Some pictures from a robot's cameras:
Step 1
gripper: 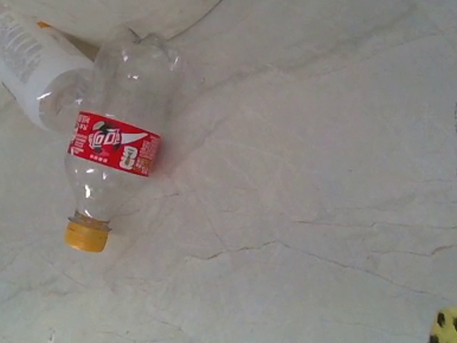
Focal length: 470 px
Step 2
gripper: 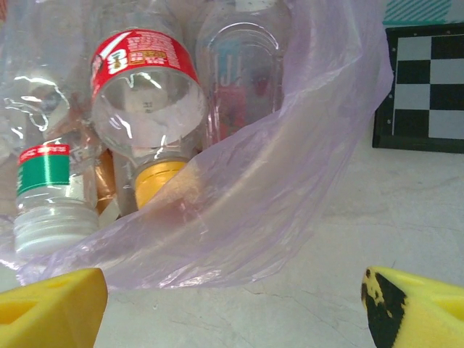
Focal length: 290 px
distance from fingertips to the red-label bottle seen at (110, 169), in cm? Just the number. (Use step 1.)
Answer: 23.1
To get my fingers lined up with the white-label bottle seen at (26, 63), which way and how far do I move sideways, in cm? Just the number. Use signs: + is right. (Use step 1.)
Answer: -12.7
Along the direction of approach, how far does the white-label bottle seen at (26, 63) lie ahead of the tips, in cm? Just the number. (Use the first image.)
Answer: 27.4
